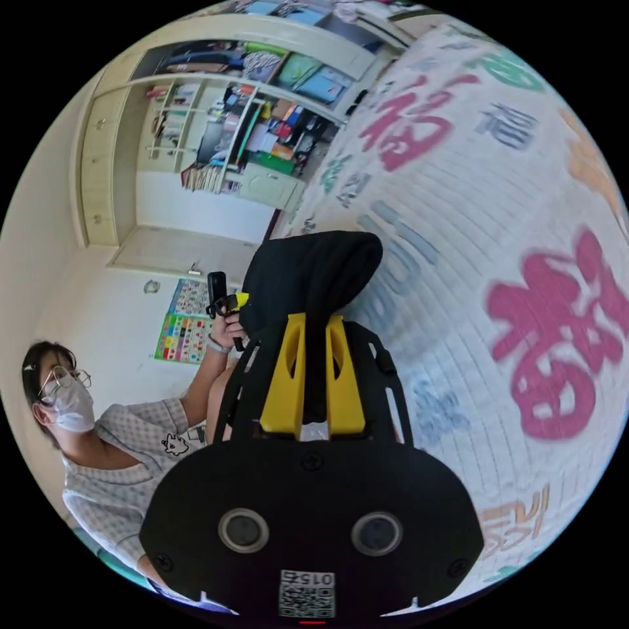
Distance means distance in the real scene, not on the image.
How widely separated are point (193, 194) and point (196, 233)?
699mm

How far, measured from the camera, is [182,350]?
5.399 feet

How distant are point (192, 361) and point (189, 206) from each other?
2.34 meters

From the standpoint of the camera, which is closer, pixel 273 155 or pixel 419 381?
pixel 419 381

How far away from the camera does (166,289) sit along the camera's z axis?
6.082ft

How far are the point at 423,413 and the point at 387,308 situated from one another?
131mm

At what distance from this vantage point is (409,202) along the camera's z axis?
19.7 cm

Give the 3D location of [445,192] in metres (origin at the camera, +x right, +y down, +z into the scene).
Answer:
(0.152, -0.147, 0.150)

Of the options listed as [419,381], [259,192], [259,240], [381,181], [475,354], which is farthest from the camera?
[259,240]

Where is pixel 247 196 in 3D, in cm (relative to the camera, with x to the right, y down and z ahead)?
(-82.5, -150.5, 187.6)

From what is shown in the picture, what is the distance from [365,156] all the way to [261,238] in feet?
10.57

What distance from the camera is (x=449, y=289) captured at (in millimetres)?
154

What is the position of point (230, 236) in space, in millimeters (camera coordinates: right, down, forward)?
(-1468, -1453, 2846)

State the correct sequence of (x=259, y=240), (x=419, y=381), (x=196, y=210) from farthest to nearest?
1. (x=259, y=240)
2. (x=196, y=210)
3. (x=419, y=381)

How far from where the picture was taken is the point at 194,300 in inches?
79.02

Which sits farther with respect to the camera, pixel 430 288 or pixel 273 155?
pixel 273 155

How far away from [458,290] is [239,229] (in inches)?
132.86

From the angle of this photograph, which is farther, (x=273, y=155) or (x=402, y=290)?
(x=273, y=155)

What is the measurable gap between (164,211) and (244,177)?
1.61 meters

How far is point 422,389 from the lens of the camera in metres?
0.17

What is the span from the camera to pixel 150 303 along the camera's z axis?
1.64m

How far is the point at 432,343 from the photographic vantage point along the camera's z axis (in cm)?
16.5

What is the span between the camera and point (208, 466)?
0.131 feet
